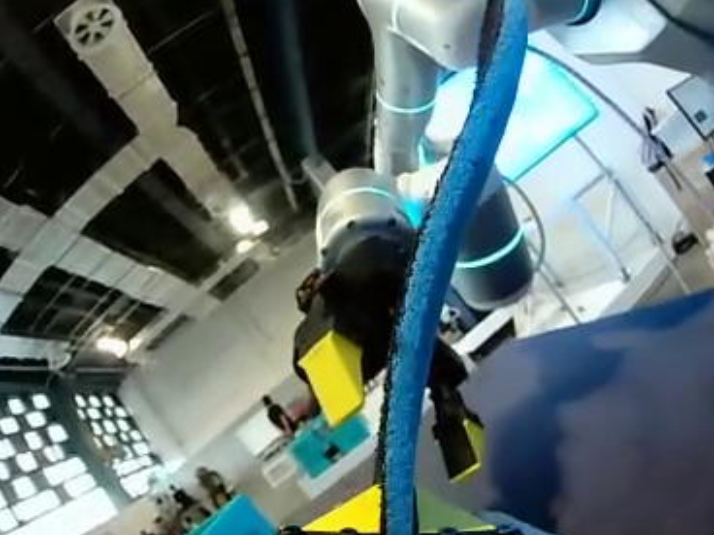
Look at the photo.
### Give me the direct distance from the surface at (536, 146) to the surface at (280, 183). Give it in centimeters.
Around 644.8 cm.

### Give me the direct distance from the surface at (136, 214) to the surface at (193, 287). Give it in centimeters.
Around 184.8 cm.

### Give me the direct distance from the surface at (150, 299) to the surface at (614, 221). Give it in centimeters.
Around 748.5 cm.

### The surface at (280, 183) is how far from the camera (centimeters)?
Around 779.0 cm.

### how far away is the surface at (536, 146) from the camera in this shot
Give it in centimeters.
Around 188.2 cm.

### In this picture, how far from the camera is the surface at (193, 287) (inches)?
Around 288.5 in.

